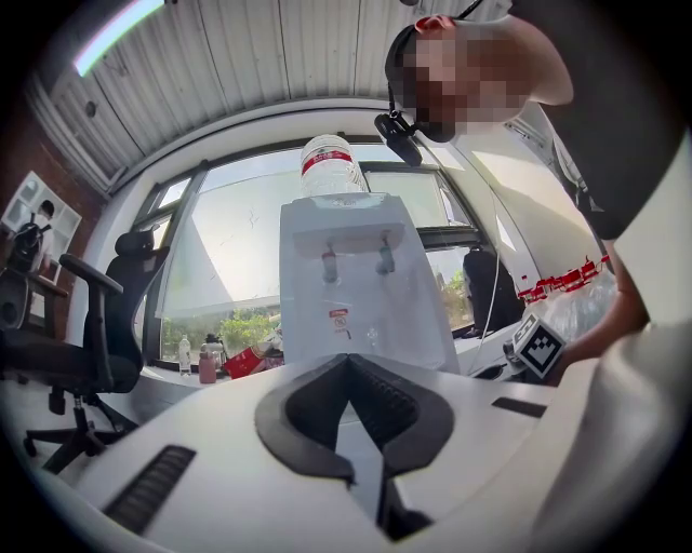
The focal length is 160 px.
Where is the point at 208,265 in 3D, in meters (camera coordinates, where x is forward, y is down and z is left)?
(0.969, -0.081, 0.993)

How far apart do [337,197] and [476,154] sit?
4.725 ft

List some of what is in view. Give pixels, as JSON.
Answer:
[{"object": "upturned water bottle", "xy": [328, 167]}]

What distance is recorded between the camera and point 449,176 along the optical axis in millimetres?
1278

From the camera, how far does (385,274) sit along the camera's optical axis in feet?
1.06

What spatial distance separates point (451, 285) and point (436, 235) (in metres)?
0.39

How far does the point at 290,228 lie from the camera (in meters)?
0.32

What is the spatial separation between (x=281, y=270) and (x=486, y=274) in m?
1.05

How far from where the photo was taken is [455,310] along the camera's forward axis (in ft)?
3.34

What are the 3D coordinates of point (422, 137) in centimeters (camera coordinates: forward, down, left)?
(146.8, -163.7, -89.7)

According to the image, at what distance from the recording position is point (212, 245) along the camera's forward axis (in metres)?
1.03

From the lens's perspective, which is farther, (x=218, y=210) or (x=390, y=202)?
(x=218, y=210)

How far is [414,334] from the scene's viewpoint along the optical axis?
274 mm

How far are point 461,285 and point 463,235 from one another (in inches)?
14.81

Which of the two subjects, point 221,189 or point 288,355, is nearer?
point 288,355

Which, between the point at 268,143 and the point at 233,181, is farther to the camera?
the point at 268,143

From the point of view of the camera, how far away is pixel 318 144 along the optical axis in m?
0.52

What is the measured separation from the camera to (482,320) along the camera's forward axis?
0.71 meters
